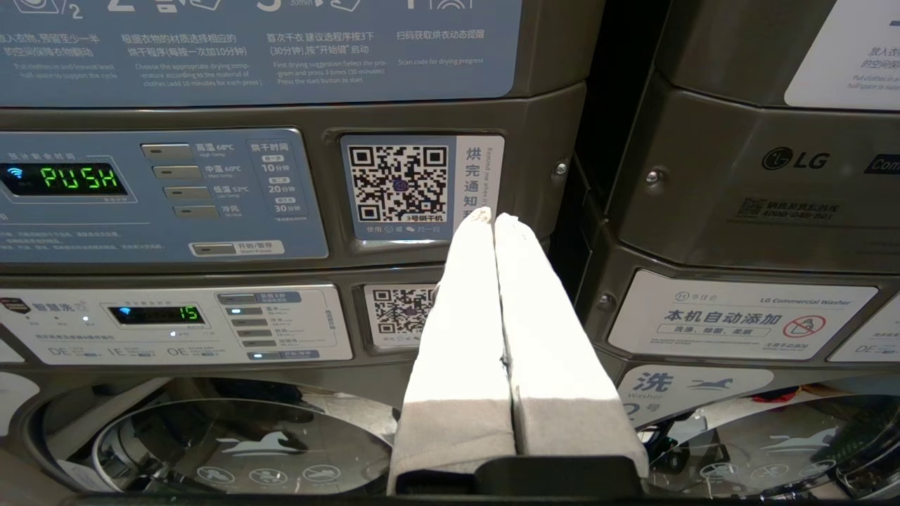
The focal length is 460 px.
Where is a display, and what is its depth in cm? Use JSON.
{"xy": [151, 315], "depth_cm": 37.6}
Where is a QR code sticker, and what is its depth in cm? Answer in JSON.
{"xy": [398, 173], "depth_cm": 29.4}
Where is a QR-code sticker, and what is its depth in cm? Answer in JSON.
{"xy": [398, 303], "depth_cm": 38.5}
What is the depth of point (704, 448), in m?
0.636
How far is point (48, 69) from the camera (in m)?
0.234
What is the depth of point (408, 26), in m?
0.229
